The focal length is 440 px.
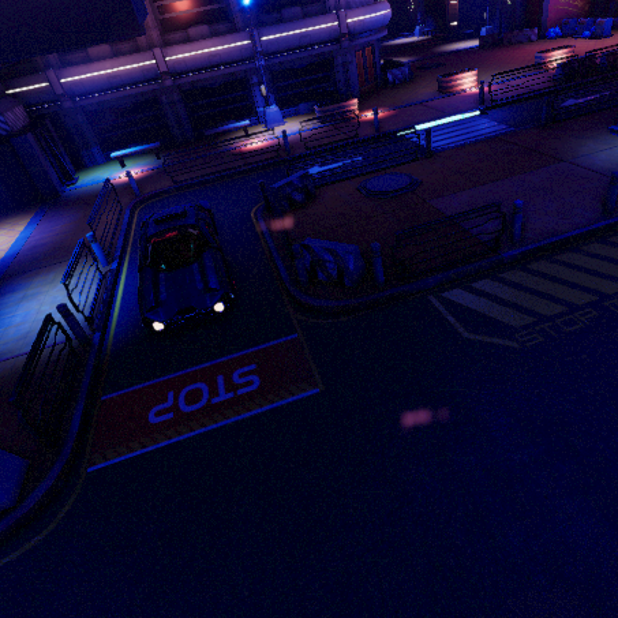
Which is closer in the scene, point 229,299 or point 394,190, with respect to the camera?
point 229,299

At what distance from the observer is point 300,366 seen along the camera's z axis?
8.69 m

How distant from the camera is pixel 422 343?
8484mm

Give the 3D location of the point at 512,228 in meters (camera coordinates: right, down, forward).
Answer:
(4.92, -1.94, 10.15)

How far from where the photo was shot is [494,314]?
872 cm

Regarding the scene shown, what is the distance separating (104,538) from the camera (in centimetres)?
661

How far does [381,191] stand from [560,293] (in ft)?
23.2

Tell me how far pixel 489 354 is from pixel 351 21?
74.4 feet

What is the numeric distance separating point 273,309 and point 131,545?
5.54 meters

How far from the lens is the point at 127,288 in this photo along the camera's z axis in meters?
12.8

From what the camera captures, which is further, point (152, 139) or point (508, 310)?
point (152, 139)

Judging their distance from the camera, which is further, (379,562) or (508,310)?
(508,310)

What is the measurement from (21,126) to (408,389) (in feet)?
73.0

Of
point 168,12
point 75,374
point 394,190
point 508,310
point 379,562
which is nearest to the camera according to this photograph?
point 379,562

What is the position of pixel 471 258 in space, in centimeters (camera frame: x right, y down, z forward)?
(390, -120, 1014)

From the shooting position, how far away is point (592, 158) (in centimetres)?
1340

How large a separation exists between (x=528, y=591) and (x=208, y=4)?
27.1m

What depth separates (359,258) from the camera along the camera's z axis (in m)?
10.1

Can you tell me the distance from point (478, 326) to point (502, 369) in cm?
123

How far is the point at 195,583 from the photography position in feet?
19.0

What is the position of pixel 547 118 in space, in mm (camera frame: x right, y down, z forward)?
(9431, -7513, 16483)

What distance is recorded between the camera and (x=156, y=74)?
22920mm

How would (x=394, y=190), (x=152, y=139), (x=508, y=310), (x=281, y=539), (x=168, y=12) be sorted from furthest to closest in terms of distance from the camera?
1. (x=152, y=139)
2. (x=168, y=12)
3. (x=394, y=190)
4. (x=508, y=310)
5. (x=281, y=539)
